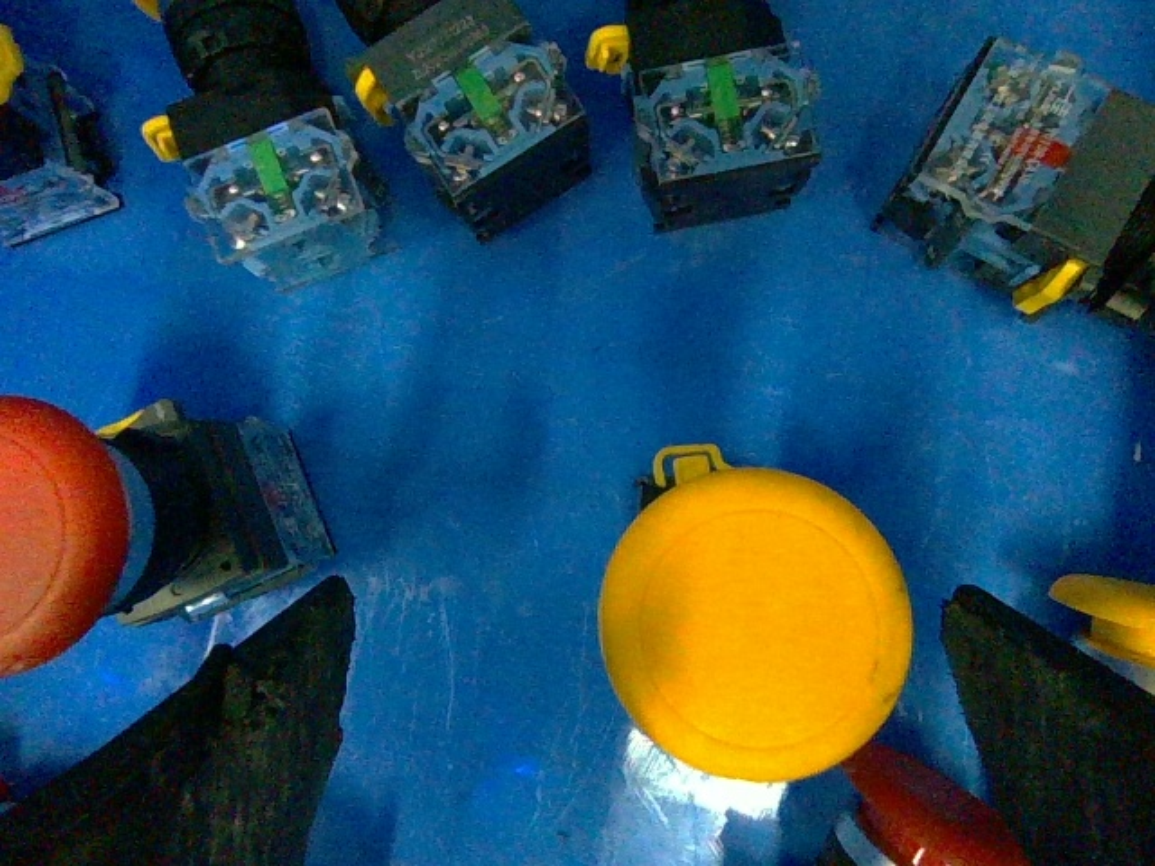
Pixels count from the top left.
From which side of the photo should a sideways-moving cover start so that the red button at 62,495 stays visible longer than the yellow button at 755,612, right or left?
right
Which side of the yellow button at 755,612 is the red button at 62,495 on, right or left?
left
